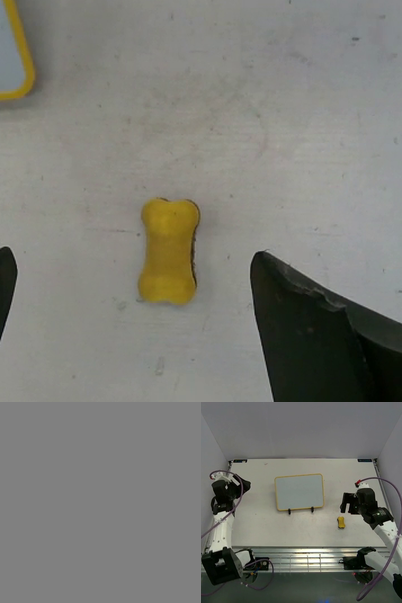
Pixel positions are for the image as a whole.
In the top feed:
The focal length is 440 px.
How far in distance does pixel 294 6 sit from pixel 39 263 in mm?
262

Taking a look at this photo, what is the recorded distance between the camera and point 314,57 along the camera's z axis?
317mm

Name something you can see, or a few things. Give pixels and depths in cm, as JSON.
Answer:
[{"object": "eraser block", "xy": [169, 250], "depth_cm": 30.4}]

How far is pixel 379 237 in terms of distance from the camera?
0.316 metres

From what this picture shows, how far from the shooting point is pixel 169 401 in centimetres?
32.5

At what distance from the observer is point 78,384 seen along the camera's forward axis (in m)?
0.327

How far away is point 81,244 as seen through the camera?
1.068 feet

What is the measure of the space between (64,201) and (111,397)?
155mm

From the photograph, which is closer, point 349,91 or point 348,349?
point 348,349

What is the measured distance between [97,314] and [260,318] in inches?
8.51

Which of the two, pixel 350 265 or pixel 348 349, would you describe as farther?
pixel 350 265

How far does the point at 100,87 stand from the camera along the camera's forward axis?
32.4 centimetres

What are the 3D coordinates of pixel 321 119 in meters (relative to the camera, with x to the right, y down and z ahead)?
(0.082, -0.057, 0.317)

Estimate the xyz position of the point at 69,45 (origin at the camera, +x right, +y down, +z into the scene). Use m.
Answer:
(-0.099, -0.117, 0.324)

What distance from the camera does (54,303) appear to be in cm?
32.7

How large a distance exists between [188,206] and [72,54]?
0.145m

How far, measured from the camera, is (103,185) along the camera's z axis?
1.064 feet
